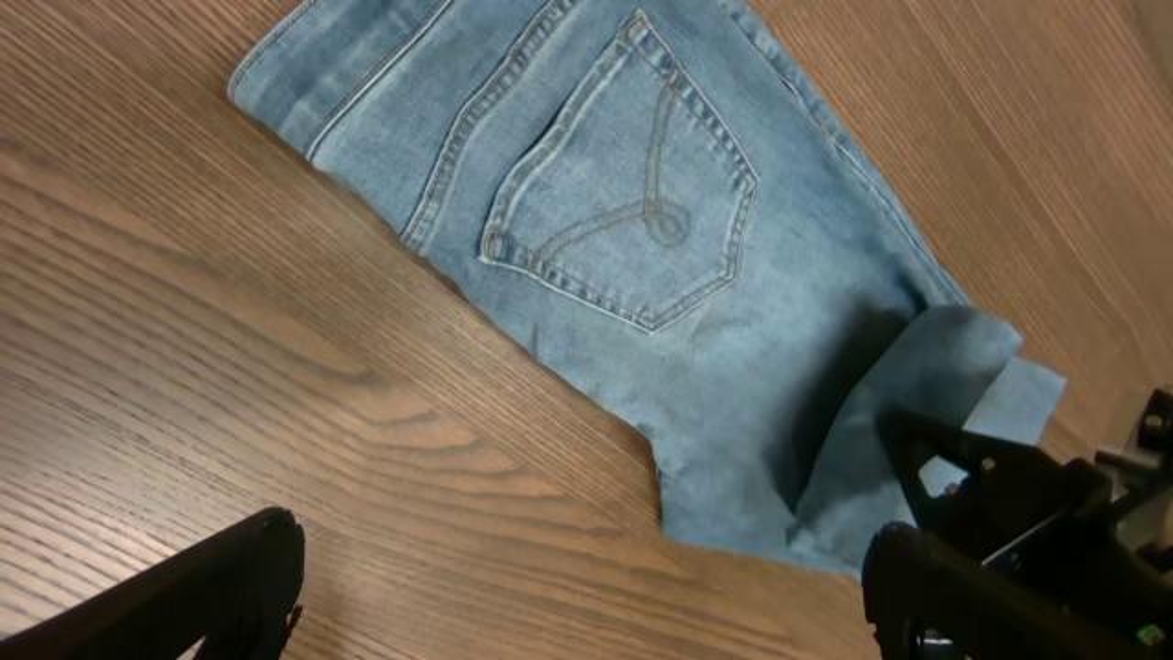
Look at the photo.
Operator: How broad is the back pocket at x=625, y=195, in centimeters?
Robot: 13.7
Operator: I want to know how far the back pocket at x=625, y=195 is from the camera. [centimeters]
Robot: 32.7
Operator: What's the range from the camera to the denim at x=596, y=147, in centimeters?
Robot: 31.6
